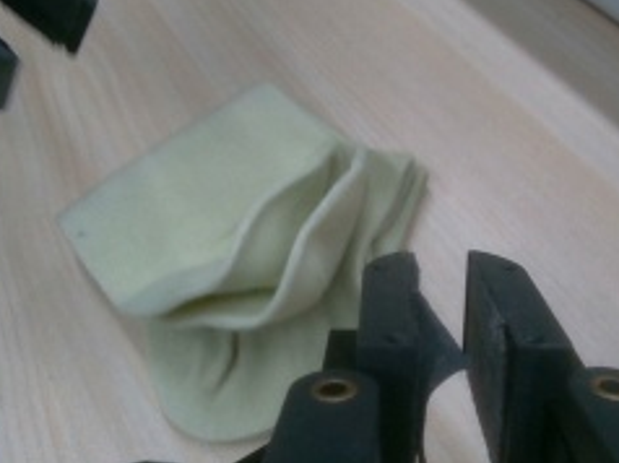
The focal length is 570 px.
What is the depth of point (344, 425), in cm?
5.8
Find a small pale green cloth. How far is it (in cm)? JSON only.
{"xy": [227, 235], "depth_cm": 17.8}
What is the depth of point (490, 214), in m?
0.17
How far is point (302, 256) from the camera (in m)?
0.15
